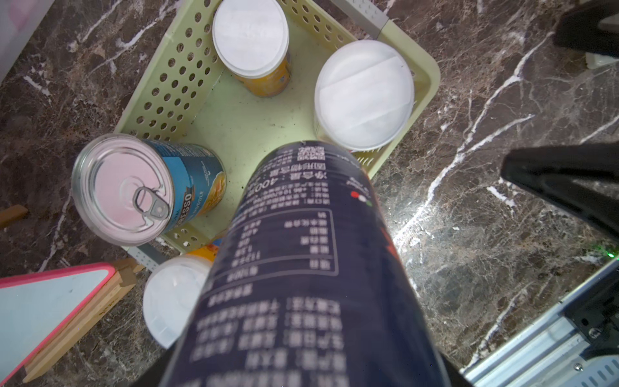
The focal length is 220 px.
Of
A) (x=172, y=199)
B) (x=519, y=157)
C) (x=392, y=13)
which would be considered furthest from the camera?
(x=392, y=13)

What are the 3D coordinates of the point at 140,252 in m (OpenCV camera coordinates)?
(-0.159, 0.055, 0.213)

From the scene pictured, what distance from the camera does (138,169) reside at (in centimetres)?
17.3

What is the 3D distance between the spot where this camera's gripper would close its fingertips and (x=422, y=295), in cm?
26.2

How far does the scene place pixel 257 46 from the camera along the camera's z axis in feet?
0.614

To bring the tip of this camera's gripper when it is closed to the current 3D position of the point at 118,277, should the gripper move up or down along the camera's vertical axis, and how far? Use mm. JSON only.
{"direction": "down", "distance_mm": 41}

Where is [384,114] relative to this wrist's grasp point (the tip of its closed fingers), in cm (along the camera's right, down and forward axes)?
(5.5, -9.9, 4.9)

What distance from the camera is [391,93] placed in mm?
143

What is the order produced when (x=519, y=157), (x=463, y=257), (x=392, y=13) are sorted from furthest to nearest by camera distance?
(x=463, y=257)
(x=392, y=13)
(x=519, y=157)

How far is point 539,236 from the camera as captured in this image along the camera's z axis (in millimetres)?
270

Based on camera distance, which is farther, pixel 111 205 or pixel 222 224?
pixel 222 224

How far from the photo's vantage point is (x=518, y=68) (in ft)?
0.813

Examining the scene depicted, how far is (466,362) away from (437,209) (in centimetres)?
20.7

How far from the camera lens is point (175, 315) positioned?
0.147 m

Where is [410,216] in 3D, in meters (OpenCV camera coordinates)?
(0.137, 0.028, 0.275)

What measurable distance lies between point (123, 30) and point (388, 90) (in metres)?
0.329

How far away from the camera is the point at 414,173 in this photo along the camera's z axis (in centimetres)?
26.9

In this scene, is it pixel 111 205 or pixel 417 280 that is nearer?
pixel 111 205

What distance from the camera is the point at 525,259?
27.4 centimetres

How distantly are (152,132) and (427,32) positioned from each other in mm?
325

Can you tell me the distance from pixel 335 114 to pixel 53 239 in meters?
0.426

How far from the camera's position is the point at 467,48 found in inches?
9.77

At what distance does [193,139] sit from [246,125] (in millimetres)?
72

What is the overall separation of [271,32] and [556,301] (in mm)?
450

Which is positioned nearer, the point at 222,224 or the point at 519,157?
the point at 519,157

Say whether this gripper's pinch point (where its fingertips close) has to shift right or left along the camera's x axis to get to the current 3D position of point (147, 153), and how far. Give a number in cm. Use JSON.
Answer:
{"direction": "left", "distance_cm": 12.4}

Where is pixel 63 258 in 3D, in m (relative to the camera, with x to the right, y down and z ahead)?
(-0.343, 0.088, 0.311)
